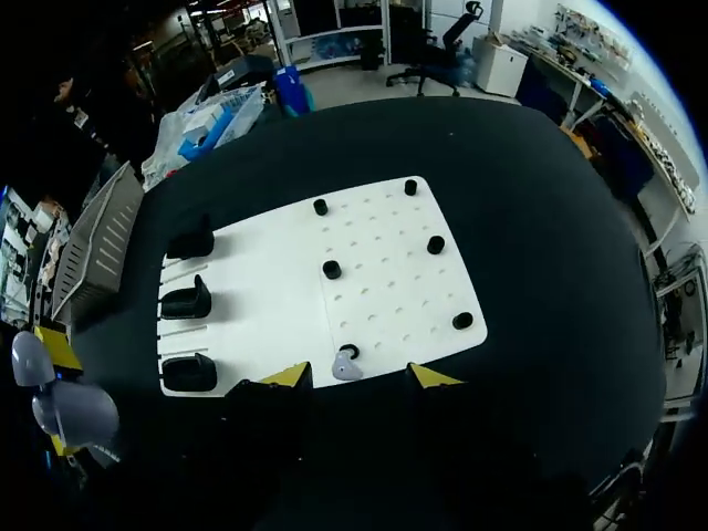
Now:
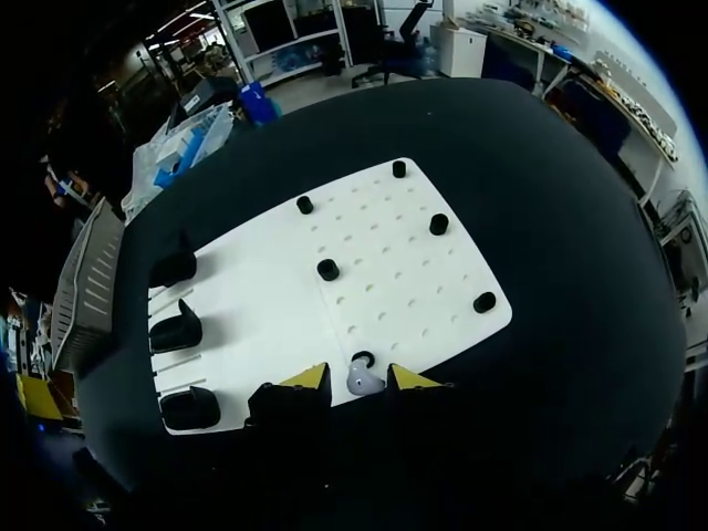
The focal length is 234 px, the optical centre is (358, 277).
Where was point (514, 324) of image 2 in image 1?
[488, 344]
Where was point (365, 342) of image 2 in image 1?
[353, 337]
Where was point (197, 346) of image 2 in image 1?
[204, 318]
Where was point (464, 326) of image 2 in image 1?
[440, 338]
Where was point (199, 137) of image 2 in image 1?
[229, 114]
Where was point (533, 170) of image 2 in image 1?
[538, 205]
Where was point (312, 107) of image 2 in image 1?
[341, 109]
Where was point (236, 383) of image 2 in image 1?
[234, 356]
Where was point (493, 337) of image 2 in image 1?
[466, 352]
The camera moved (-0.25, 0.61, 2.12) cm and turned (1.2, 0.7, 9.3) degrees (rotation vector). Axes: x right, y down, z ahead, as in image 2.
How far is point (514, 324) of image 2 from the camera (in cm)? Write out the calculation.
Same point in image 1: (488, 344)
Lens distortion: too large to triangulate
Depth by eye ≈ 13.0 cm
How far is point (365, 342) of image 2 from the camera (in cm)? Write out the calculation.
Same point in image 1: (353, 337)
Lens distortion: small
With the camera's turn undone = (353, 337) rotated by (-1.2, -0.7, -9.3) degrees = (360, 342)
Shift in x = 360 − 365 = -5 px, too small to triangulate
Depth by eye ≈ 13.6 cm
